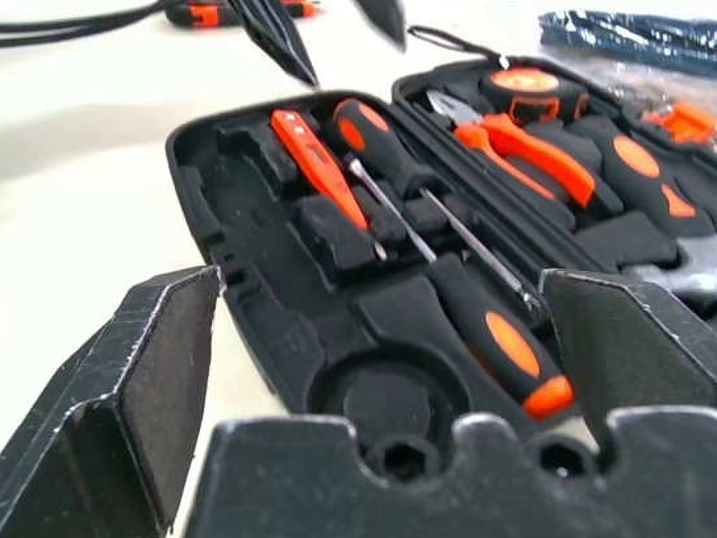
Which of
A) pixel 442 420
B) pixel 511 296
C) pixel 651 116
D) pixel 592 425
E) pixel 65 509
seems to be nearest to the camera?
pixel 65 509

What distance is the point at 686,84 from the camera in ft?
1.262

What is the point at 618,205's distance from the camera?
0.271 metres

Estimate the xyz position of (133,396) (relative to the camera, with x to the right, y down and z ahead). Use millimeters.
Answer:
(-27, 15, 60)

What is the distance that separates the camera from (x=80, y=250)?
257 mm

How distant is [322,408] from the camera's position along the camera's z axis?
18.0cm

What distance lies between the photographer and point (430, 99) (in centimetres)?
34.0

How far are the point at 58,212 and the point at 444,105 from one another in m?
0.238

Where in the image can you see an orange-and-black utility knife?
(230,15)

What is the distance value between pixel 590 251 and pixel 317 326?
130mm

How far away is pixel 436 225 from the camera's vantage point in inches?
9.95

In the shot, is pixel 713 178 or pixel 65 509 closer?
pixel 65 509

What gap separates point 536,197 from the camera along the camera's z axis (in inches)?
10.40

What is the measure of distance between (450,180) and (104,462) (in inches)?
9.53

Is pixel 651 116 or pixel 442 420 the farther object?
pixel 651 116

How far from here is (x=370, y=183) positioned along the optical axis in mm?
276

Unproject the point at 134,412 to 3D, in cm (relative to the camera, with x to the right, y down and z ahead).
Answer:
(-2.6, 1.7, 6.0)

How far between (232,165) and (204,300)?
21.5cm
